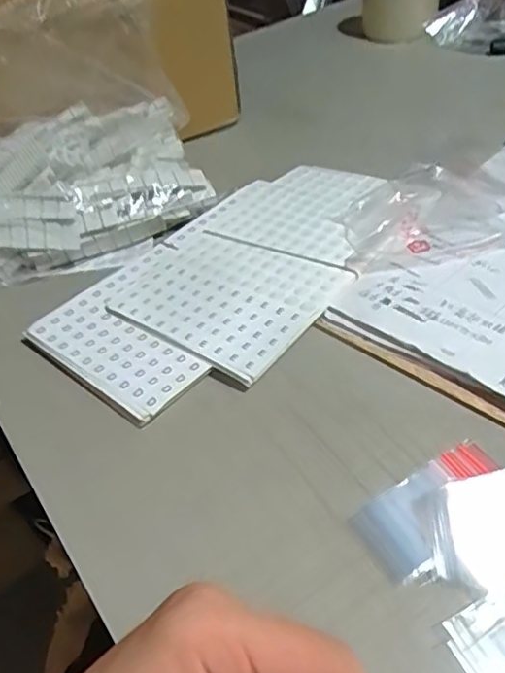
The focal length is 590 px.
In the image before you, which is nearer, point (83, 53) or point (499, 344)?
point (499, 344)

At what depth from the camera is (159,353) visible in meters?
0.374

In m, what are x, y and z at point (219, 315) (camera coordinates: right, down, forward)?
(-0.020, -0.013, 0.382)

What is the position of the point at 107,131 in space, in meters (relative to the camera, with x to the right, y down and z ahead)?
(-0.112, -0.158, 0.496)

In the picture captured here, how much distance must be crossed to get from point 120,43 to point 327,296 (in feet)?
0.883

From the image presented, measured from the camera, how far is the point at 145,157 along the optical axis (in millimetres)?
482

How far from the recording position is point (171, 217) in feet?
1.544

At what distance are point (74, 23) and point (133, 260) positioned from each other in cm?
17.6

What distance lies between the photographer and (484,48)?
67.6cm

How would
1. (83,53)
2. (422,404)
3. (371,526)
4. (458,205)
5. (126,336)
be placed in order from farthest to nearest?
(83,53), (458,205), (126,336), (422,404), (371,526)

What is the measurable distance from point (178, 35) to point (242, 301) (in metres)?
0.214

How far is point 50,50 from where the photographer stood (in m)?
0.487

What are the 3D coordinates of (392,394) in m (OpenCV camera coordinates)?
(0.079, 0.033, 0.328)

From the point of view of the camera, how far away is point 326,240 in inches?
16.71

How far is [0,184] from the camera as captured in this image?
0.477 m

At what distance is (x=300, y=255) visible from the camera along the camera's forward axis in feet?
1.373

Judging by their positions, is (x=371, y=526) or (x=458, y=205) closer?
(x=371, y=526)

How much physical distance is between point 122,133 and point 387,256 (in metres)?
0.236

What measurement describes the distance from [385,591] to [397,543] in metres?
0.023

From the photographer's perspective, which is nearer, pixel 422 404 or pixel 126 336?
pixel 422 404

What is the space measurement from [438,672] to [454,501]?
0.075m

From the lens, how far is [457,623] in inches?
9.06

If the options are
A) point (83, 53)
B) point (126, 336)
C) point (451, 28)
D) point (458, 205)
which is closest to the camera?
point (126, 336)
